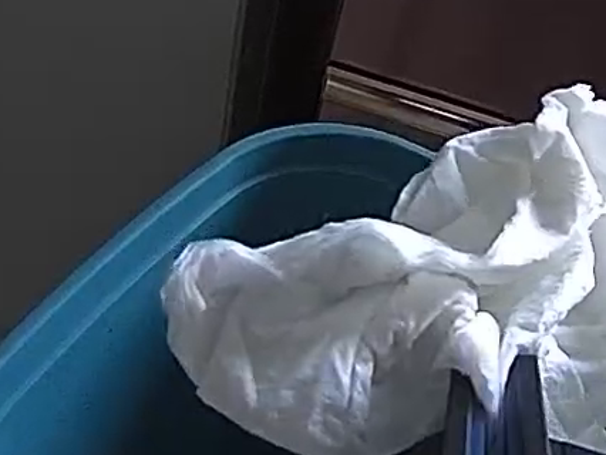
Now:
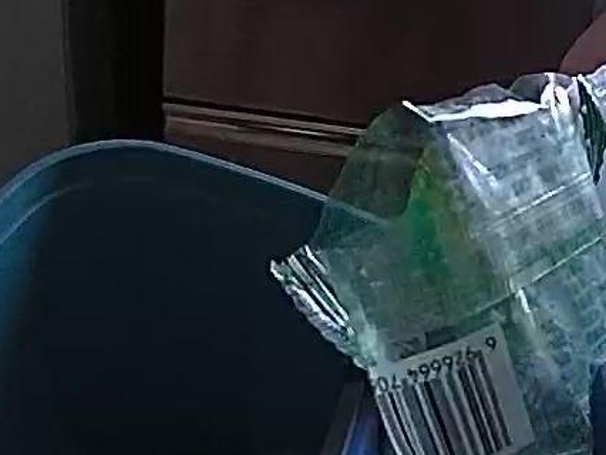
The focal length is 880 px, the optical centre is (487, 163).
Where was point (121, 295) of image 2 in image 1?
hidden
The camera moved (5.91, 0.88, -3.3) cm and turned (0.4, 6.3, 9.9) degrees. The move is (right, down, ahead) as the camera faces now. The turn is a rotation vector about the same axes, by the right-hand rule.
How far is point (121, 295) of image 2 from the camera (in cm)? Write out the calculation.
Match in image 1: hidden, so can't triangulate
Depth by eye ≈ 31.1 cm
